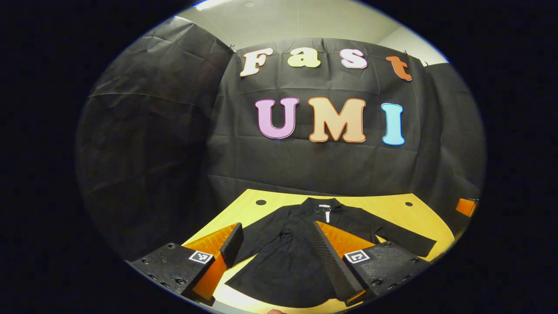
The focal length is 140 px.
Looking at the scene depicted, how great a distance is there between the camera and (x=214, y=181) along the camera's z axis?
989mm

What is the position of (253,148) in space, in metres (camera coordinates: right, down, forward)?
(-0.180, -0.083, 0.940)

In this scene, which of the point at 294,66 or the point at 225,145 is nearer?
the point at 294,66

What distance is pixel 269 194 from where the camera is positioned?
2.331 ft

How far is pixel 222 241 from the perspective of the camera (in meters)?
0.09

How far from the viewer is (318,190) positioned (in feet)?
2.79

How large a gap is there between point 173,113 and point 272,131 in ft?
2.09

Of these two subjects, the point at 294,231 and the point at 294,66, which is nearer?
the point at 294,231

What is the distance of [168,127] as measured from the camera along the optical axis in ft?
1.78

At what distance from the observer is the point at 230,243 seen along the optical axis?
0.308 feet

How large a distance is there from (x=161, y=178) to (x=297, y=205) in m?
0.71

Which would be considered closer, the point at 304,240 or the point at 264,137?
the point at 304,240

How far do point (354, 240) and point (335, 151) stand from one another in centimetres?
74.3

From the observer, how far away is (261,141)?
3.017 ft

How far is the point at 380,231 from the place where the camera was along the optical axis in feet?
1.18

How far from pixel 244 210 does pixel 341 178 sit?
59.8 centimetres

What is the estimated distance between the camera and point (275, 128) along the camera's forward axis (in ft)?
2.88

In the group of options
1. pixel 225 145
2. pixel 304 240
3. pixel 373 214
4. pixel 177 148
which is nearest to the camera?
pixel 304 240

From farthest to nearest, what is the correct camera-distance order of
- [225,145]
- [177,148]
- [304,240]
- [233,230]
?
[225,145] → [177,148] → [304,240] → [233,230]

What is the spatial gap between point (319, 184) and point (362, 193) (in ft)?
1.01

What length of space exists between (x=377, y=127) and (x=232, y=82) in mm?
1124

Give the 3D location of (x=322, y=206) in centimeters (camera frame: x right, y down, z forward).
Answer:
(19.9, 24.8, 57.9)

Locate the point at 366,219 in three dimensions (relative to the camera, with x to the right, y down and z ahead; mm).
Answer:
(369, 289, 442)
